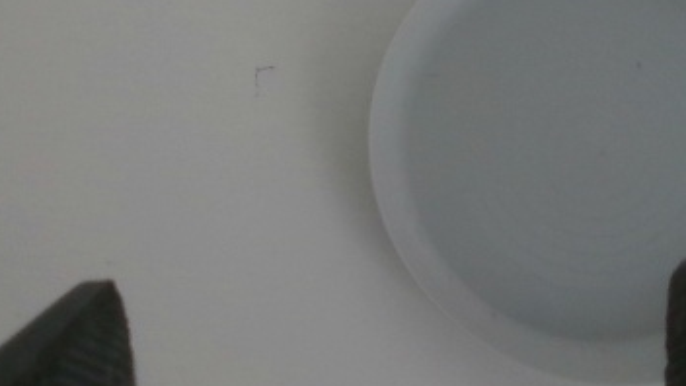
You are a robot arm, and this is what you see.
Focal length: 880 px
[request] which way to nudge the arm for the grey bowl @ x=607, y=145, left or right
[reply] right
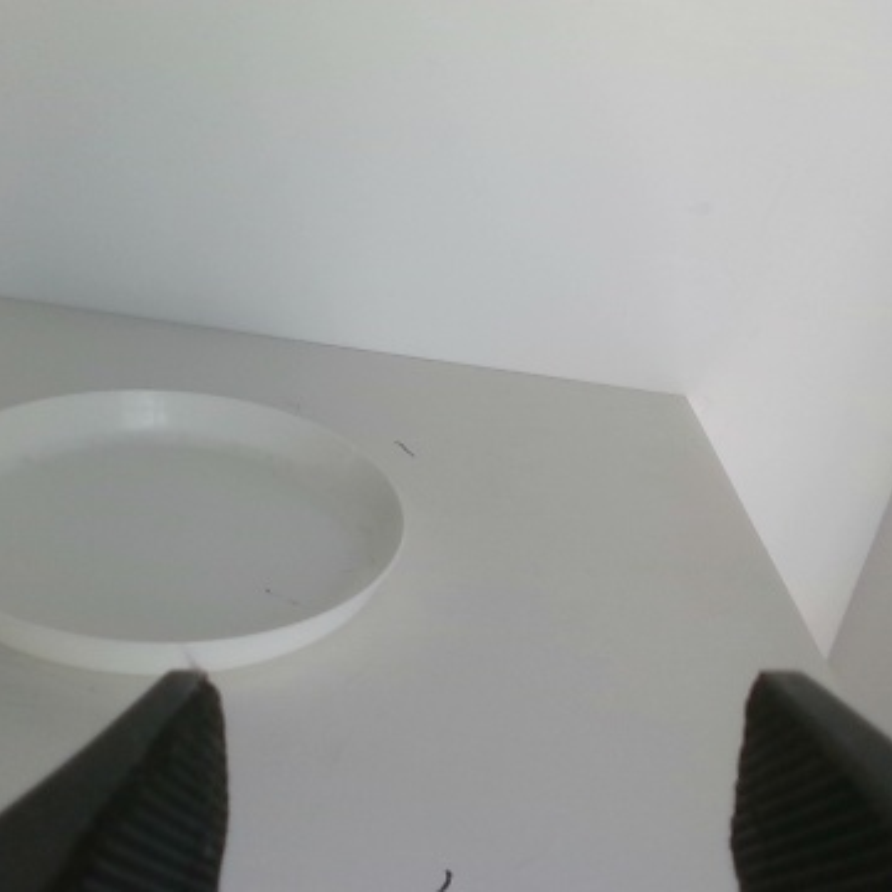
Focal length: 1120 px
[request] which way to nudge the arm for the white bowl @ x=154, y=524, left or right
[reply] left
